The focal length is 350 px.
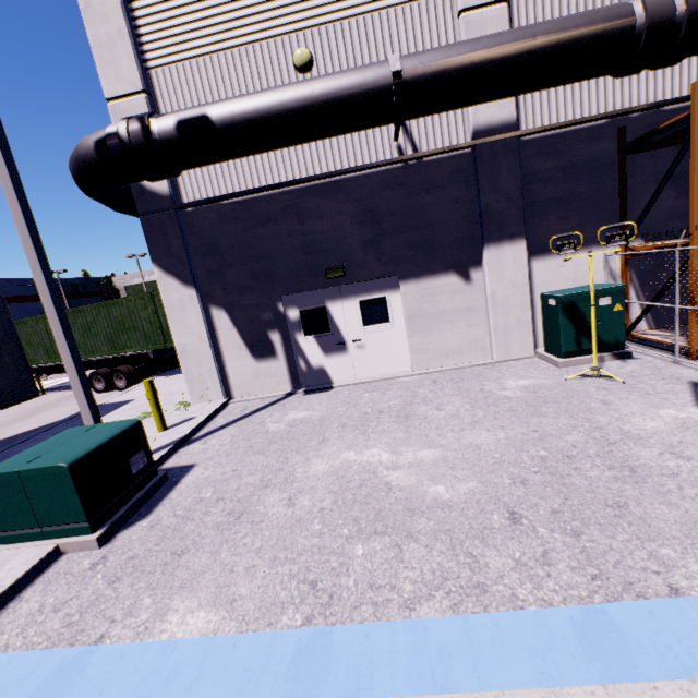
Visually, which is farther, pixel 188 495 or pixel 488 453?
pixel 188 495

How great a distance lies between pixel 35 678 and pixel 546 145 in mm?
11132

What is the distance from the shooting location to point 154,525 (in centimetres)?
458

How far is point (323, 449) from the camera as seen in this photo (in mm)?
5801

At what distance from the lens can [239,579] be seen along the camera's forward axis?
3434mm

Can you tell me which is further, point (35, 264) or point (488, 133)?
point (488, 133)

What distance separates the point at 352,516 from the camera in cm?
405

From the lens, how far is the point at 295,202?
8383 mm

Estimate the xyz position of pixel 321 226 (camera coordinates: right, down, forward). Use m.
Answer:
(-0.67, -2.97, 8.45)

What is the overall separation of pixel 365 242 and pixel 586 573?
7.30 m

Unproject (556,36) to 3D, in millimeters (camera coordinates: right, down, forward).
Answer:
(3593, -5403, 6035)

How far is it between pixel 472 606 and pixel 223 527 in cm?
295

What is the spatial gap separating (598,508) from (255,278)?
796cm

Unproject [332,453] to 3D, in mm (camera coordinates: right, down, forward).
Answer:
(-273, 1682, 5637)

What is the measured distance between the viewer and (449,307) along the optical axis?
8.66 m

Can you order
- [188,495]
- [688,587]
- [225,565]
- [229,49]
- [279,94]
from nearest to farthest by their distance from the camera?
[688,587], [225,565], [188,495], [279,94], [229,49]

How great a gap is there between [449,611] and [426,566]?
46 centimetres

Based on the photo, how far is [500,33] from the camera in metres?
6.27

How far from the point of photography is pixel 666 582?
105 inches

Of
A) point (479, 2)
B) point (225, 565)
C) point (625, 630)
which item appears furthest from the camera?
point (479, 2)

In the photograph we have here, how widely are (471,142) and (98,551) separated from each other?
965 cm

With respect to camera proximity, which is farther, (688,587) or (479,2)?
(479,2)

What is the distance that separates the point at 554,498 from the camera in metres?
3.74
